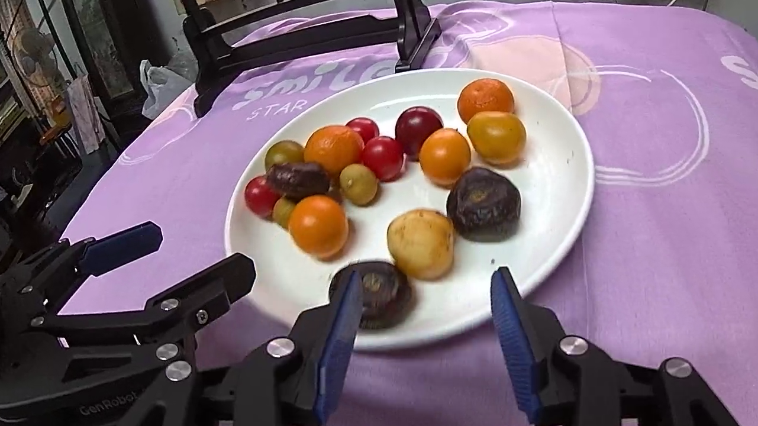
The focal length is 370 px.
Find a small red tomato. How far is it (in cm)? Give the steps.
Location: (382, 155)
Endpoints: (368, 141), (401, 172)
Span in the image = √((401 − 368)² + (172 − 141)²) = 45 px
Real span ≈ 3.2 cm
Depth = focal length × real span ÷ span in the image = 370 × 3.2 ÷ 45 = 26.3 cm
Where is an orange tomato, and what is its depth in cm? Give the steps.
Location: (445, 155)
Endpoints: (427, 176), (462, 135)
Span in the image = √((462 − 427)² + (176 − 135)²) = 54 px
Real span ≈ 3.5 cm
Depth = focal length × real span ÷ span in the image = 370 × 3.5 ÷ 54 = 24.0 cm
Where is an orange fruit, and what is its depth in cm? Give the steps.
Location: (316, 219)
Endpoints: (295, 207), (344, 244)
Span in the image = √((344 − 295)² + (244 − 207)²) = 61 px
Real span ≈ 3.8 cm
Depth = focal length × real span ÷ span in the image = 370 × 3.8 ÷ 61 = 23.0 cm
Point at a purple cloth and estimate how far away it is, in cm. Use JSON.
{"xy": [731, 249], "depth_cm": 16.0}
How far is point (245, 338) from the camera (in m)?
0.197
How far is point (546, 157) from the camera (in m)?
0.245
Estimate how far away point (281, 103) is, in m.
0.389
